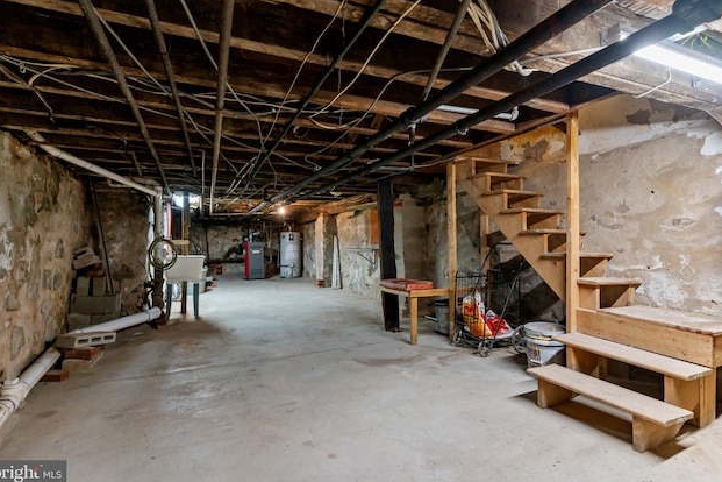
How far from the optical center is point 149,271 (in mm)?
4729

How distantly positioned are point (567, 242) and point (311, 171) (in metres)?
2.85

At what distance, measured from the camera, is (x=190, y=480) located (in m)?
1.55

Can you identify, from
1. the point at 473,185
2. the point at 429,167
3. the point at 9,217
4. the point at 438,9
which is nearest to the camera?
the point at 438,9

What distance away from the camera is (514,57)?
1333 millimetres

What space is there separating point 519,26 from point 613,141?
184 cm

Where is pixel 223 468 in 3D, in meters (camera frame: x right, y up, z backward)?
(-0.64, -1.05, -1.63)

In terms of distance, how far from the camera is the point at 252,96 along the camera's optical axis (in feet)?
7.32

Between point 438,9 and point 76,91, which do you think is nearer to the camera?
point 438,9

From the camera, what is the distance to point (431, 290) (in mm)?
3734

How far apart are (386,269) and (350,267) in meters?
3.44

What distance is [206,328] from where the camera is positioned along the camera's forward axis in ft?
14.5

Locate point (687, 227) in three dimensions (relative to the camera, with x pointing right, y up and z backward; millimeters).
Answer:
(2218, 91, -2403)

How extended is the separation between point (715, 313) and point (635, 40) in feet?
6.89

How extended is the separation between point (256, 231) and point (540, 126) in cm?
1092

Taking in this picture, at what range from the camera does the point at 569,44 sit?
161 cm

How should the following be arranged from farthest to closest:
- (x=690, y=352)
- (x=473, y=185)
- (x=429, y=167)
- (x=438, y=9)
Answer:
1. (x=429, y=167)
2. (x=473, y=185)
3. (x=690, y=352)
4. (x=438, y=9)

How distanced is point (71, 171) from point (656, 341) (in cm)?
533

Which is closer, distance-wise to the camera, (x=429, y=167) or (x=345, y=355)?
(x=345, y=355)

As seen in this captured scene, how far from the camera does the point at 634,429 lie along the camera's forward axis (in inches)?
69.8

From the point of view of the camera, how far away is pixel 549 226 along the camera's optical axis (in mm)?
3213

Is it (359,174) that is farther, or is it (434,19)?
(359,174)

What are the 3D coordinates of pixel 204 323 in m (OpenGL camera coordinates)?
(-2.14, -1.12, -4.78)
